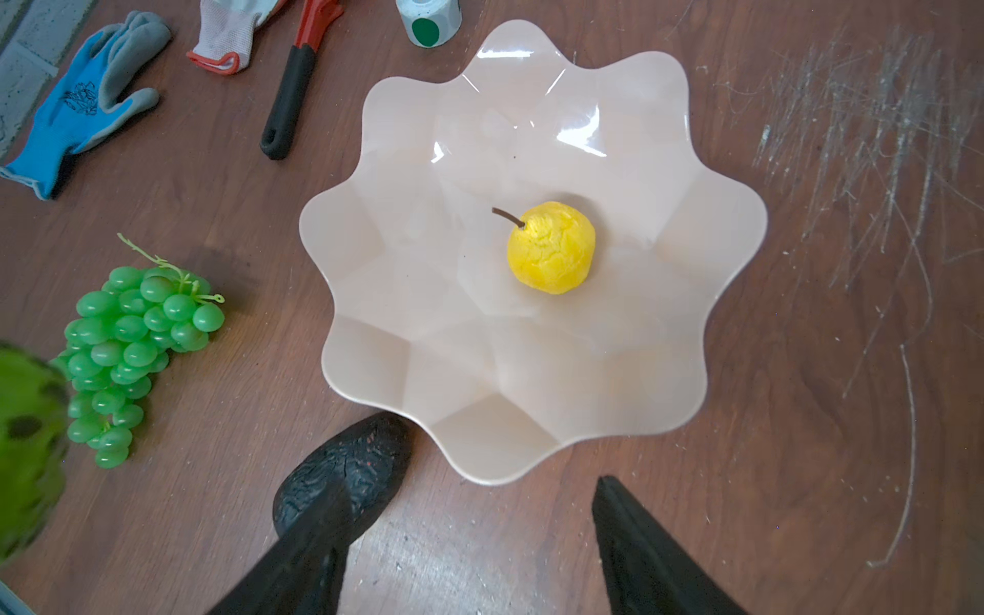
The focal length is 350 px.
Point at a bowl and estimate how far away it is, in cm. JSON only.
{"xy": [532, 398], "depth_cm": 20.1}
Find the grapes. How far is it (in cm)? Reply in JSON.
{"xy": [127, 334], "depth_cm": 24.7}
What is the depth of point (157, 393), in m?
0.29
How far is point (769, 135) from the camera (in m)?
0.24
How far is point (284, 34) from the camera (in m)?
0.36
